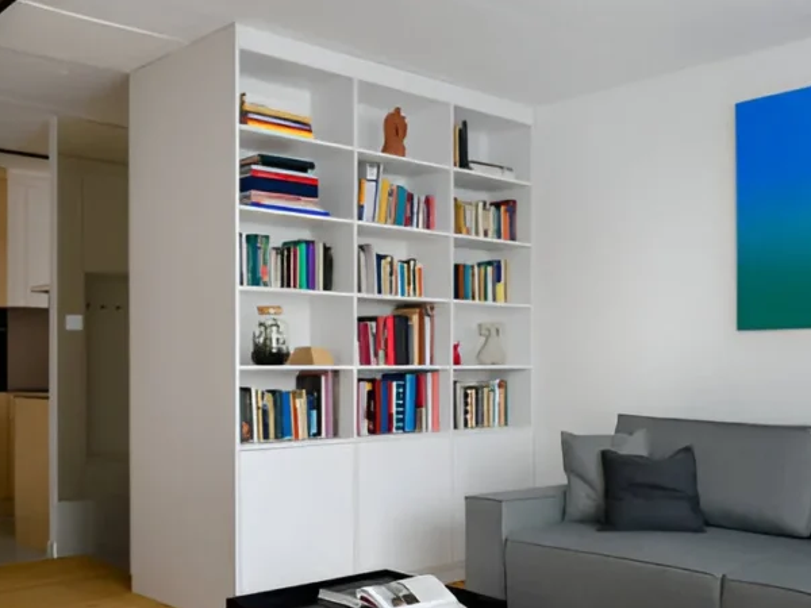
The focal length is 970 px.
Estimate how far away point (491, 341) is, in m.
5.496
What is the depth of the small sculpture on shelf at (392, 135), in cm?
494.1
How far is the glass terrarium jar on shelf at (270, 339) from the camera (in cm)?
450.0
